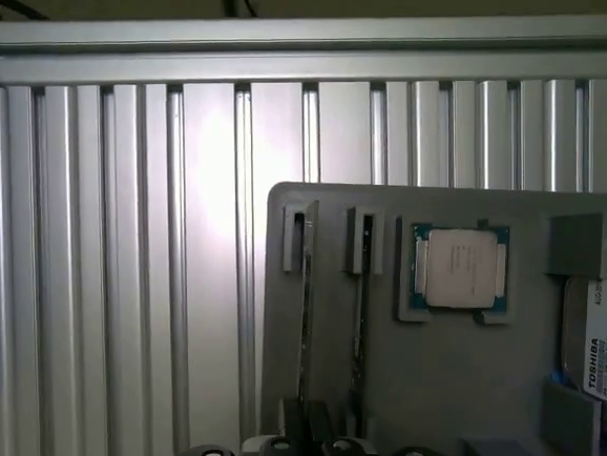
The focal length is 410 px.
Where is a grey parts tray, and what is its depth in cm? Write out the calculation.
Pixel: (452, 375)
Opposite edges: (265, 316), (559, 327)
Apparent span = √((559 − 265)² + (327 − 316)²) = 294 px
Actual span ≈ 16.9 cm
Depth = focal length × actual span / apparent span = 410 × 16.9 / 294 = 23.6 cm
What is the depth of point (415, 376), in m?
0.235
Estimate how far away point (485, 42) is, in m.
0.242
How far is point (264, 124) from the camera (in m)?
0.242
